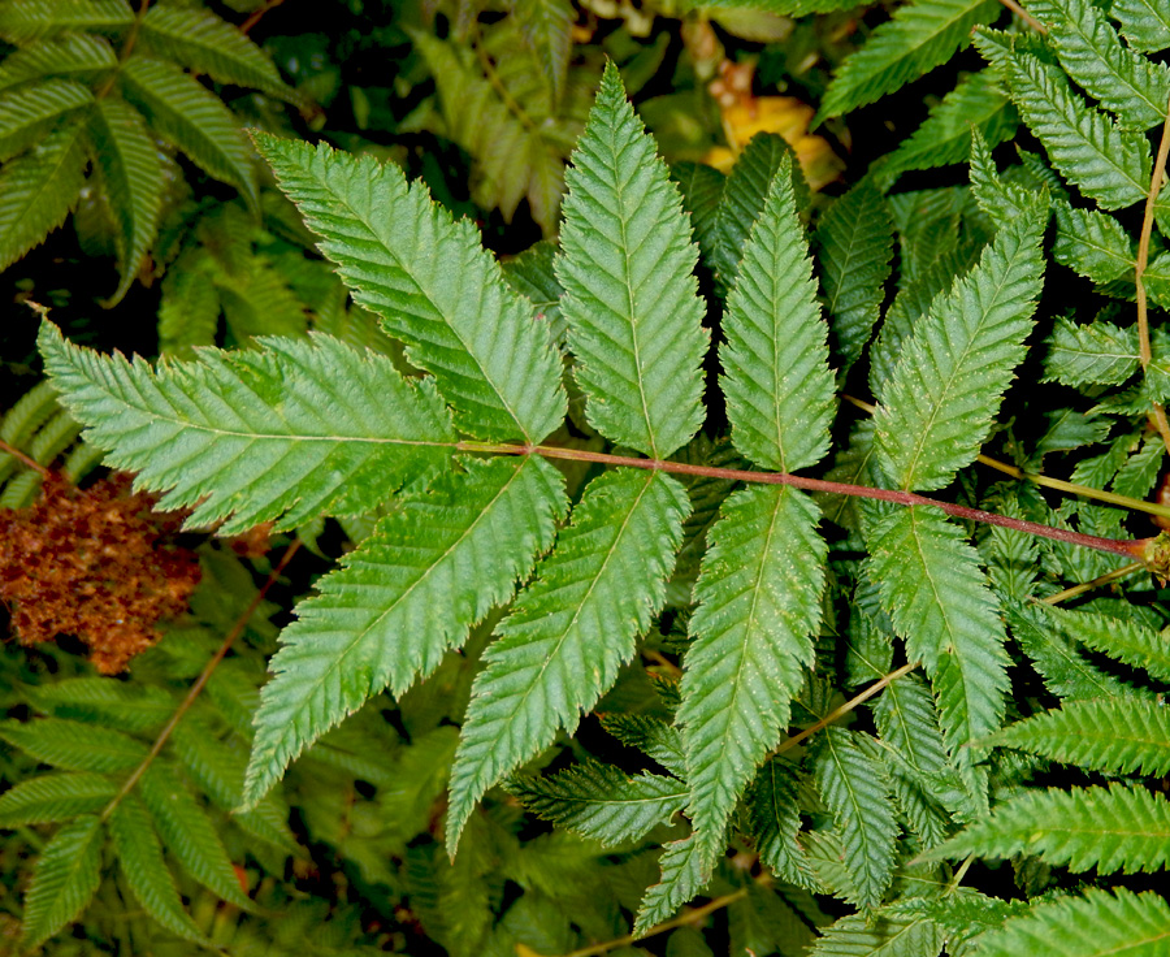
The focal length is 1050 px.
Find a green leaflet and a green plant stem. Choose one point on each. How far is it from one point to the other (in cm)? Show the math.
Green leaflet: pixel (258, 425), depth ≈ 15.8 cm
Green plant stem: pixel (819, 488), depth ≈ 16.9 cm
Gap across the image ≈ 8.8 cm
Depth gap = 16.9 - 15.8 = 1.1 cm
Straight-line distance = sqrt(gap across the image^2 + depth gap^2) = sqrt(8.8^2 + 1.1^2) = 8.9 cm
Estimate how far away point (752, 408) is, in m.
0.171
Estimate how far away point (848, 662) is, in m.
0.197
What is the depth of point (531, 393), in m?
0.168
